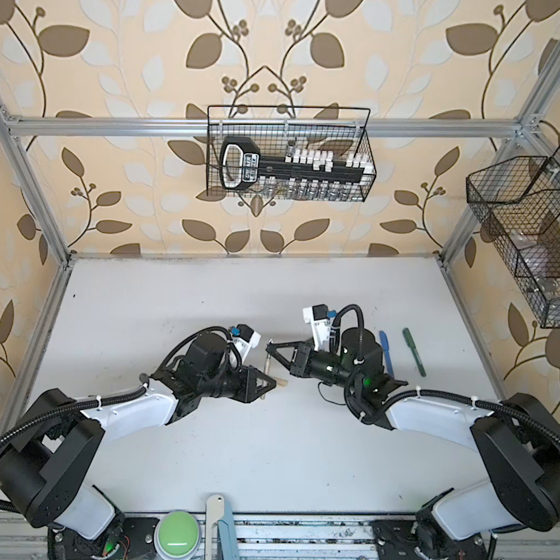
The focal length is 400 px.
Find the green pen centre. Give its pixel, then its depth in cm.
(406, 332), 104.6 cm
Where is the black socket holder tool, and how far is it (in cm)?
(241, 165), 85.0 cm
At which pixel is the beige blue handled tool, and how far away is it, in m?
(219, 514), 0.750 m
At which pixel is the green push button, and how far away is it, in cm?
(177, 535), 73.8 cm
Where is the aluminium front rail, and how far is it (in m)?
(272, 540), 0.760 m
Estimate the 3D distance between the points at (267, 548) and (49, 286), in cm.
91.6
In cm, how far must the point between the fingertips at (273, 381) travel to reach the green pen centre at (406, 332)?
43.2
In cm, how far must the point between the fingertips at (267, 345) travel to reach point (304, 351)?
10.9
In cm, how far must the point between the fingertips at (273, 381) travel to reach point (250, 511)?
25.4
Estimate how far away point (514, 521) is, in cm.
47.6
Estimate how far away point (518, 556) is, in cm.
73.0
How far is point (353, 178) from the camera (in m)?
0.851
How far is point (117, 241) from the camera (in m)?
1.231
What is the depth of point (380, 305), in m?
1.111
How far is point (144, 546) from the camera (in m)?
0.739
